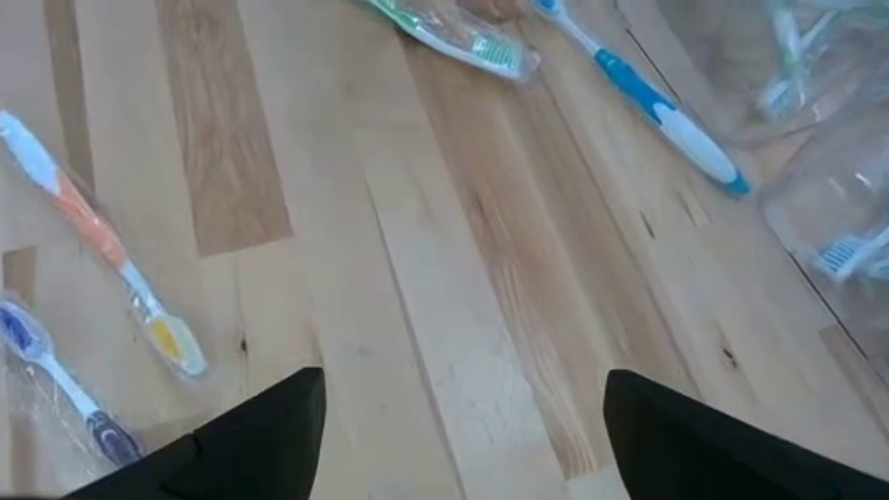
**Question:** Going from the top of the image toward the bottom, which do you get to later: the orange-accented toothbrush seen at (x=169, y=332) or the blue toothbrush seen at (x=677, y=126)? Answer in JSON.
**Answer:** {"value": "the orange-accented toothbrush"}

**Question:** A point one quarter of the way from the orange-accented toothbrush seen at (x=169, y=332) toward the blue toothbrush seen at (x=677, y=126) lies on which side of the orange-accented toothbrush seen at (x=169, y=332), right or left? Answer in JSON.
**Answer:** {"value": "right"}

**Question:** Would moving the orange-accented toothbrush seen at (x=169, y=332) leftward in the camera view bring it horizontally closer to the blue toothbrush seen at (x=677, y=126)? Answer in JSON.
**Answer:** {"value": "no"}

